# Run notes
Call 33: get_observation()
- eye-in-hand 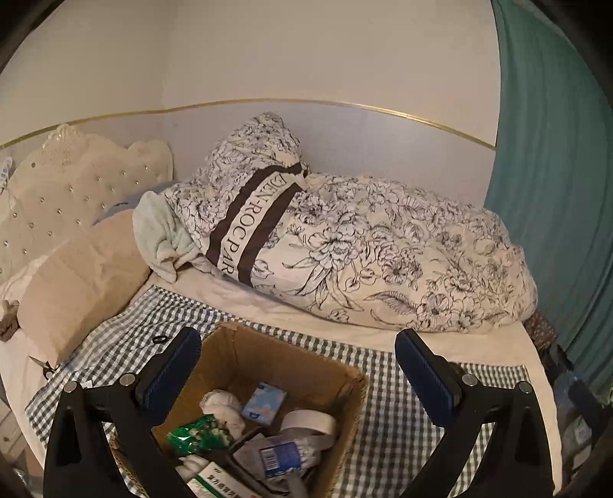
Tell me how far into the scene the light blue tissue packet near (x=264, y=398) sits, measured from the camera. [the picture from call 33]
13.7 in or so.

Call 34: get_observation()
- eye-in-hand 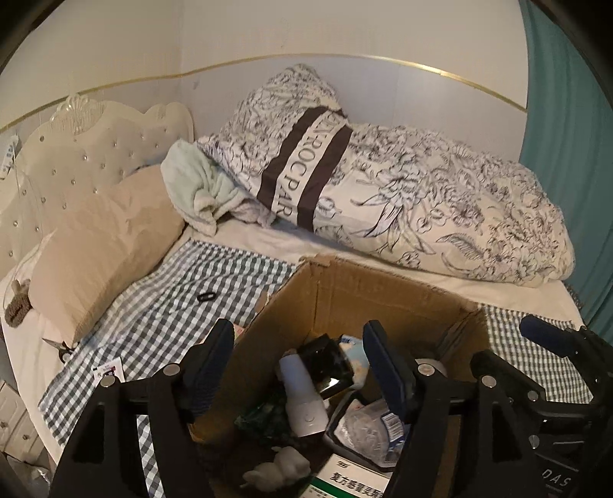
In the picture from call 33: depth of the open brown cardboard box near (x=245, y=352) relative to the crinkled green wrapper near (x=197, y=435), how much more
Looks like 4.0 in.

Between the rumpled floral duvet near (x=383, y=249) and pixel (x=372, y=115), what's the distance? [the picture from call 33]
32.1 in

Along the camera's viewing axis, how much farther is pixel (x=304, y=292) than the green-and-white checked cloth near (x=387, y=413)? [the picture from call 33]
It's 6.7 in deeper.

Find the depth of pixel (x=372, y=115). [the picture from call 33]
Pixel (x=372, y=115) sits about 37.5 in away.

